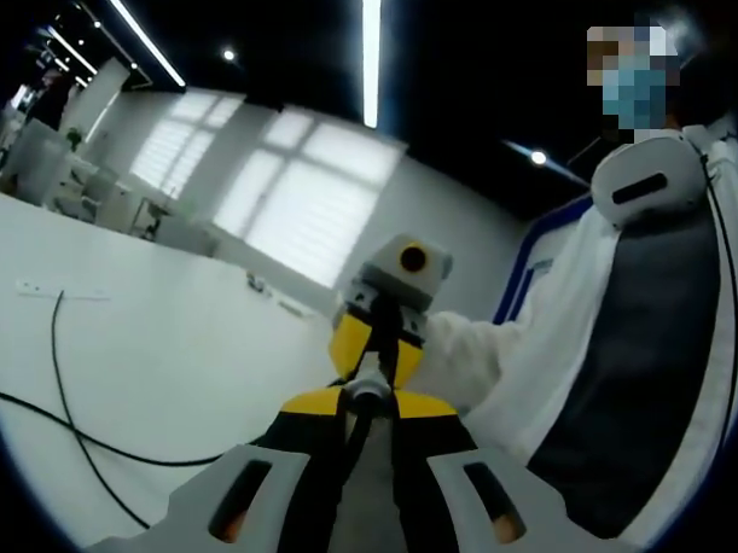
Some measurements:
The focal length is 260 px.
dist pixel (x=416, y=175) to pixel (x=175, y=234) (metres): 2.28
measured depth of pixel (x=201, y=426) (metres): 0.28
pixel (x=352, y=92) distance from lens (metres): 2.21
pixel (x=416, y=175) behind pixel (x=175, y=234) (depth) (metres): 1.31
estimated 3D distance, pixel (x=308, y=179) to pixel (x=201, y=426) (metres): 2.51
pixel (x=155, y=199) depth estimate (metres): 2.23
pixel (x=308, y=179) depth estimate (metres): 2.44
